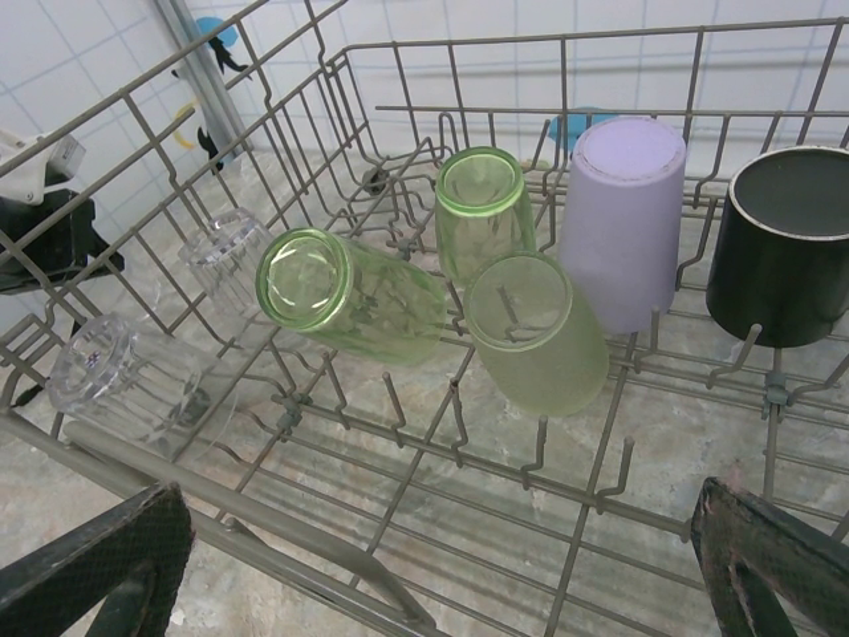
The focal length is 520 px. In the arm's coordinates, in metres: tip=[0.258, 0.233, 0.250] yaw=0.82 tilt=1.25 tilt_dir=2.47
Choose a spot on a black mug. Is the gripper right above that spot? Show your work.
Black mug: at (780, 246)
Going straight down, the gripper lands: below the picture
Error right in the picture: about 0.163 m
Error up in the picture: about 0.184 m
Picture right, in the arm's axes = (cos(yaw), sin(yaw)) = (cos(0.82), sin(0.82)) = (0.682, 0.731)
Picture up, in the arm's axes = (-sin(yaw), cos(yaw)) = (-0.731, 0.682)
Move = error right * picture right + error up * picture up = 0.163 * (0.682, 0.731) + 0.184 * (-0.731, 0.682) = (-0.023, 0.245) m
New position = tip + move = (0.258, 0.233) + (-0.023, 0.245) = (0.235, 0.478) m
Length of the move = sqrt((-0.023)^2 + 0.245^2) = 0.246 m
Lined up (within 0.02 m)? 0.246 >= 0.02, so no
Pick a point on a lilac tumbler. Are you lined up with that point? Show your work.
Lilac tumbler: at (624, 219)
Going straight down, the gripper lands: below the picture
Error right in the picture: about 0.089 m
Error up in the picture: about 0.216 m
Picture right, in the arm's axes = (cos(yaw), sin(yaw)) = (cos(0.82), sin(0.82)) = (0.682, 0.731)
Picture up, in the arm's axes = (-sin(yaw), cos(yaw)) = (-0.731, 0.682)
Move = error right * picture right + error up * picture up = 0.089 * (0.682, 0.731) + 0.216 * (-0.731, 0.682) = (-0.097, 0.212) m
New position = tip + move = (0.258, 0.233) + (-0.097, 0.212) = (0.161, 0.445) m
Length of the move = sqrt((-0.097)^2 + 0.212^2) = 0.233 m
Lined up (within 0.02 m)? 0.233 >= 0.02, so no
